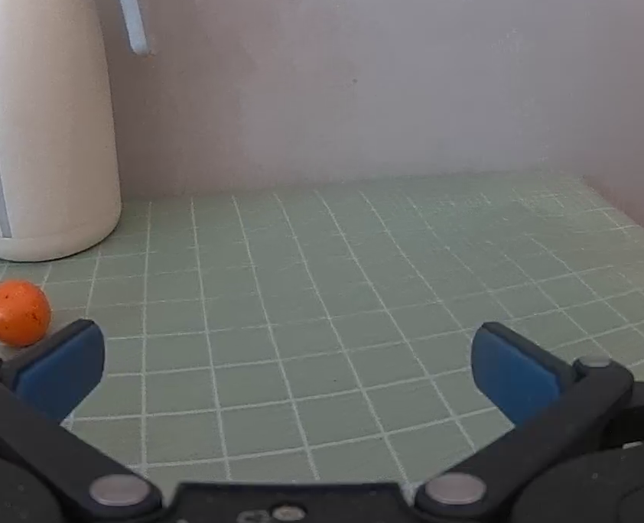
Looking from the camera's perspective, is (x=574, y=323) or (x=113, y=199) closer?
(x=574, y=323)

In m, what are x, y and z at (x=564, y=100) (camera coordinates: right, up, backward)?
(0.269, 0.170, -0.571)

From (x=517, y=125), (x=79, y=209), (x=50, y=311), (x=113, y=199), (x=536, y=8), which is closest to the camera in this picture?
(x=50, y=311)

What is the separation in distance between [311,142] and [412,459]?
0.347 meters

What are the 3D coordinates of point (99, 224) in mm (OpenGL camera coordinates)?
(-169, 26, -410)

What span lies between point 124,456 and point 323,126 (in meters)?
0.366

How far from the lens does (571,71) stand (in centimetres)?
55.9

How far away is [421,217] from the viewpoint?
1.560 feet

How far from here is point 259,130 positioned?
1.672 ft

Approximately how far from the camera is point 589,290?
0.372 metres

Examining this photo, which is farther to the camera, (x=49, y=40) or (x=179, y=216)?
(x=179, y=216)

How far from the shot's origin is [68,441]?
66 mm

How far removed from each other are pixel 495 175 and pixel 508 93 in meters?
0.086

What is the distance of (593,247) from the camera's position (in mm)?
430

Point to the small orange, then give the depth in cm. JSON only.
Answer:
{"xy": [17, 313], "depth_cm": 28.7}

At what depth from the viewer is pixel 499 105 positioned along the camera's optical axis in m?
0.555

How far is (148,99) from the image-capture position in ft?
1.550

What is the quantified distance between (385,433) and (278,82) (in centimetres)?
34.3
